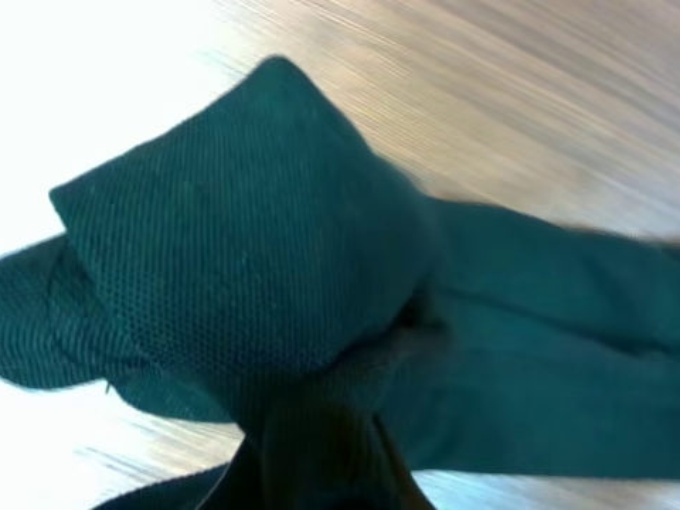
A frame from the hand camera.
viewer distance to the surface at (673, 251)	11.4 in
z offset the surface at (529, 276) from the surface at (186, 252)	4.9 in
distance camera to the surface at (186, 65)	8.7 in
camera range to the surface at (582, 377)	10.6 in
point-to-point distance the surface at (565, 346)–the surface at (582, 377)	0.9 in
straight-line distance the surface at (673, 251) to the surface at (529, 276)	4.2 in
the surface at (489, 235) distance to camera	10.0 in
